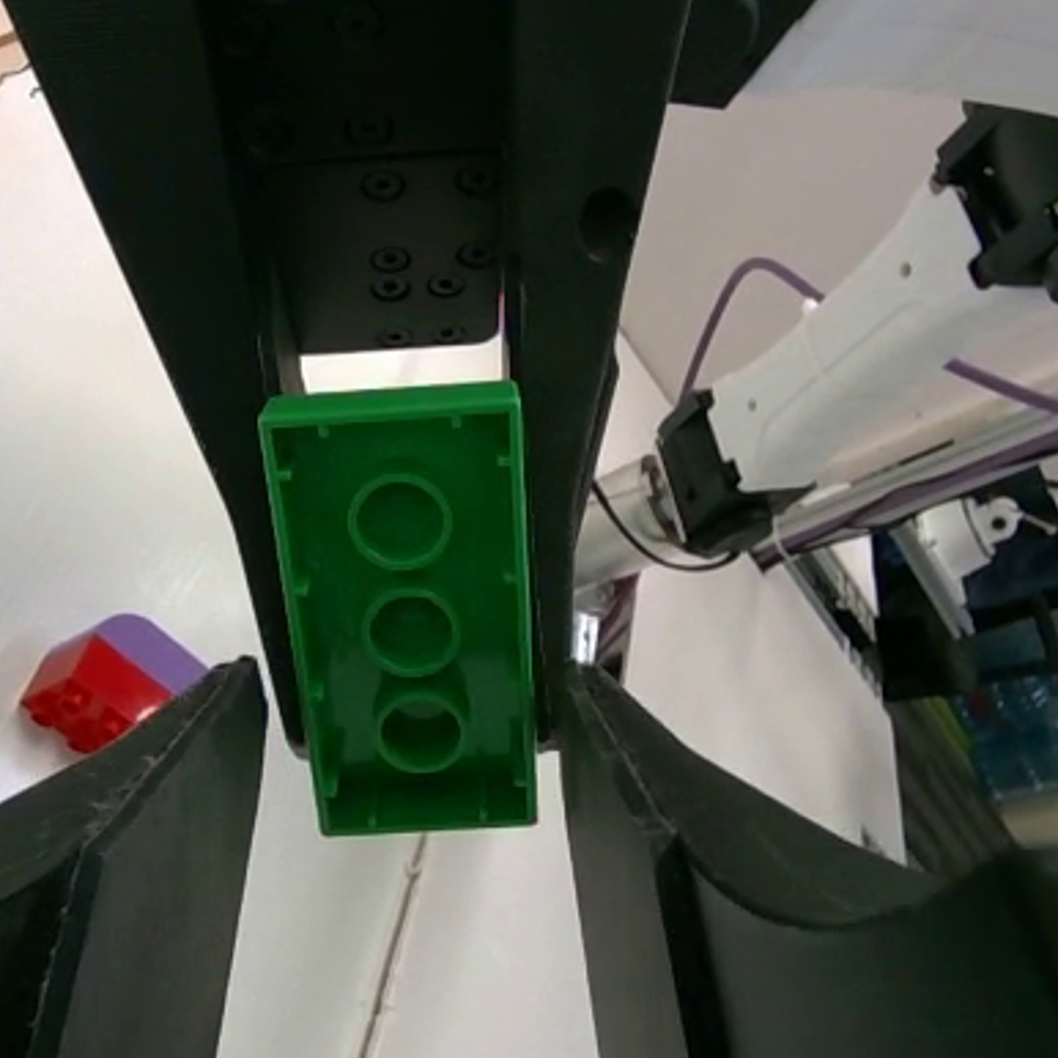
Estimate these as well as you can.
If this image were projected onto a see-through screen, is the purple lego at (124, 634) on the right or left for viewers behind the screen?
right
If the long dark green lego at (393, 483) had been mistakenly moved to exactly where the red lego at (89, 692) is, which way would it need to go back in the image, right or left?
right
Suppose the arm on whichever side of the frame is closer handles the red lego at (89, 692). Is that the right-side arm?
no
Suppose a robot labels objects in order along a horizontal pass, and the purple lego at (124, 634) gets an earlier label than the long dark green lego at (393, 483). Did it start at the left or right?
left
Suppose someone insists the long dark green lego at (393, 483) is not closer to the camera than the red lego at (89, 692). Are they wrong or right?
wrong
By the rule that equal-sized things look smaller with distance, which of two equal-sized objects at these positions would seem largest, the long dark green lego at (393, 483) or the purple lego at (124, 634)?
the long dark green lego
